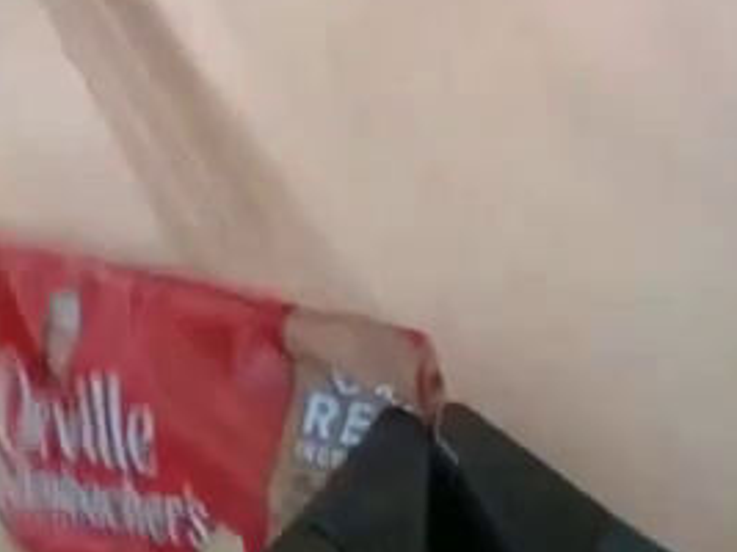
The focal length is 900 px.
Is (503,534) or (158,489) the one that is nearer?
(503,534)

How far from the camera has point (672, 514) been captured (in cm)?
12.4

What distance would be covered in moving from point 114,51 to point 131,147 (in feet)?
0.08

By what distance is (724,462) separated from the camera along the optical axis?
0.398 ft

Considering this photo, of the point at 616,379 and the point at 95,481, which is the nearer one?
the point at 616,379

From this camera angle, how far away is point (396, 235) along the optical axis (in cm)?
15.4

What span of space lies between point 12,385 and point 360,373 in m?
0.09

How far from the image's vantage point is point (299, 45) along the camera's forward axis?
6.69 inches

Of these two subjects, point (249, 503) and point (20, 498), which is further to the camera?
point (20, 498)

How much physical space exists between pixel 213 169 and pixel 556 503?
11.9cm

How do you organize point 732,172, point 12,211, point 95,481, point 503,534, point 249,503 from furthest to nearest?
point 12,211 → point 95,481 → point 249,503 → point 732,172 → point 503,534

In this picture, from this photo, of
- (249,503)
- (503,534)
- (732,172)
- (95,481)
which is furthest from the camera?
(95,481)

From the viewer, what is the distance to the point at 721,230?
0.12 meters

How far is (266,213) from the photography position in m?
0.17

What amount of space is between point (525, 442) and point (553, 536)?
0.221 feet

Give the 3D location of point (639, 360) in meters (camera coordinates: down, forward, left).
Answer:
(0.012, 0.129, -0.039)

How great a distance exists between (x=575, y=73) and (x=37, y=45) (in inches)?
5.46

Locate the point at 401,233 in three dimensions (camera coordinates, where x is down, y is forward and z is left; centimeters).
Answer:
(-0.7, 15.3, -0.5)

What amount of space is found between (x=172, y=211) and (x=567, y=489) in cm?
12.3

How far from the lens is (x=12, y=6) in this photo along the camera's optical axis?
22.3 centimetres

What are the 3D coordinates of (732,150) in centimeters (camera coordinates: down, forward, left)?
(-1.7, 12.5, -5.0)

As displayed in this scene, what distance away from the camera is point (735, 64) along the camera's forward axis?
0.415 ft

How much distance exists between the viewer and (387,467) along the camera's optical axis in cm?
8.5
